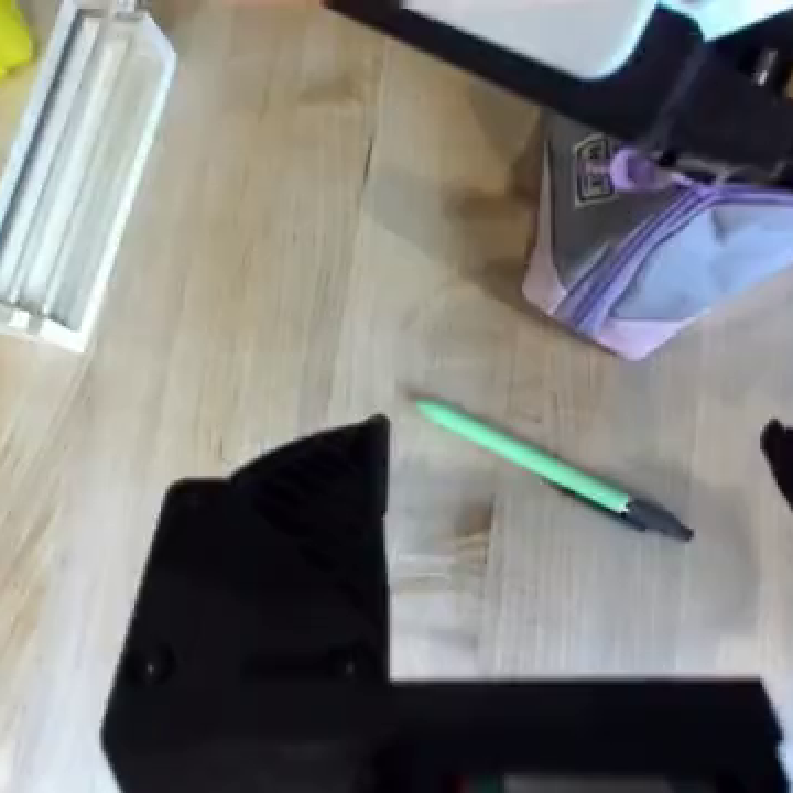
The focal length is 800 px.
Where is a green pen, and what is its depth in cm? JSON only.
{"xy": [635, 509], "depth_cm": 37.9}
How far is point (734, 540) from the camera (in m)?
0.380
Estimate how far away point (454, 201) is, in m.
0.428
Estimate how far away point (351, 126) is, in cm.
44.4
